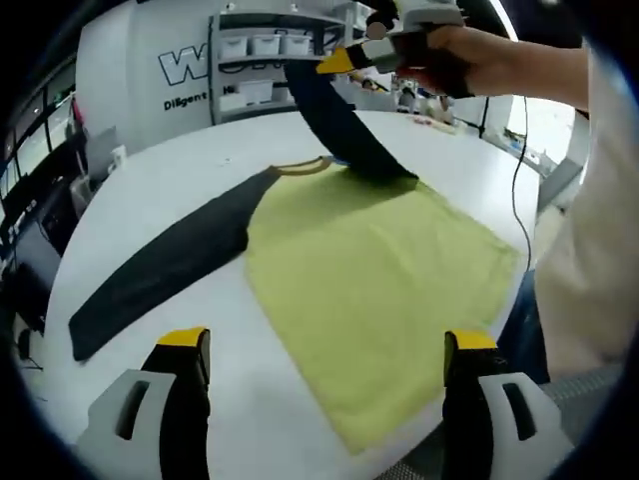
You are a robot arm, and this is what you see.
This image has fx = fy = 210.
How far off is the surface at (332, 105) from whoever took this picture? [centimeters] 24.5 centimetres
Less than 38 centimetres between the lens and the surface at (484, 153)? no
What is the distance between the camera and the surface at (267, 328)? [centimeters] 17.0 centimetres
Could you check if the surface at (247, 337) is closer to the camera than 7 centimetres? no
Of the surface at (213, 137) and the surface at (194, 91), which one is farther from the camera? the surface at (194, 91)
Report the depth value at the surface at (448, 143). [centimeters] 78.4 centimetres
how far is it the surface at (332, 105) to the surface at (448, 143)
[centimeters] 82.6 centimetres
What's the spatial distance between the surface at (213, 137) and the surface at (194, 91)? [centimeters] 196.2 centimetres
